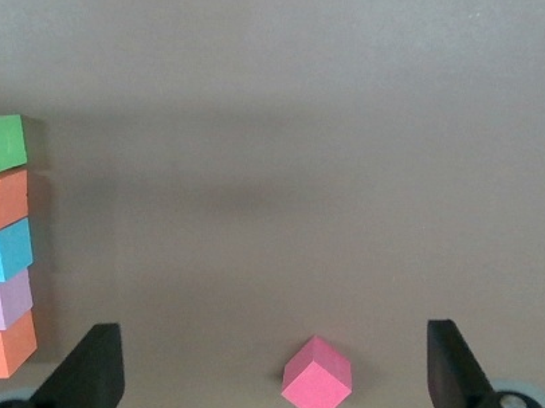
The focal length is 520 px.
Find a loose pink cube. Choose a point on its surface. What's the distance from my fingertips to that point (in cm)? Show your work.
Where the fingertips would meet: at (276, 328), depth ≈ 16.4 cm
Loose pink cube: at (317, 380), depth ≈ 60.0 cm
Forward = object depth − fingertip depth = 60.0 − 16.4 = 43.6 cm
Right of the fingertips ≈ 1.9 cm
Down from the fingertips ≈ 22.1 cm
Straight-line distance = √(forward² + right² + down²) = √(43.6² + 1.9² + 22.1²) = 48.9 cm
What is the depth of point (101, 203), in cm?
63.9
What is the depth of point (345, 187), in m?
0.62
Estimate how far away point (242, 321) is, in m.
0.66
